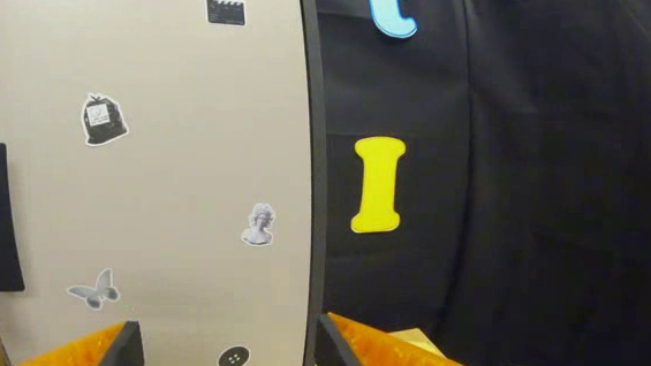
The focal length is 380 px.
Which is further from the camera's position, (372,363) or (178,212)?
(178,212)

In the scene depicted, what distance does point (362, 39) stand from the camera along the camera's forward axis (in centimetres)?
89.7

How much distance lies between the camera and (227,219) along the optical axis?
0.316m

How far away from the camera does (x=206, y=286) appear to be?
0.309m

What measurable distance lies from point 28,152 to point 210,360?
0.915ft

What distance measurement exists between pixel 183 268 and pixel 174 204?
0.217 feet

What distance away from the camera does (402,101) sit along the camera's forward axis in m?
0.948

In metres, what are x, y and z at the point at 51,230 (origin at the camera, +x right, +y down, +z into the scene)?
(-0.201, 0.046, 0.218)

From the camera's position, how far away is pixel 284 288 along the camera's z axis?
0.363 m

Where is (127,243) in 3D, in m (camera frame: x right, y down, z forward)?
(-0.155, 0.058, 0.260)

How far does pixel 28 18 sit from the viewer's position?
185 mm

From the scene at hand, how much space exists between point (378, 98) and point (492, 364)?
35.14 inches

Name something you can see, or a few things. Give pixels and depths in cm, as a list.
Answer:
- door [158,173]: 27.2 cm

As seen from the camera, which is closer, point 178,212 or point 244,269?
point 178,212

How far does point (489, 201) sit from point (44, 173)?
3.295 feet

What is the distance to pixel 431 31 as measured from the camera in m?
0.951

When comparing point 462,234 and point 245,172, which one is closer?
point 245,172

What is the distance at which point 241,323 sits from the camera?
0.337m
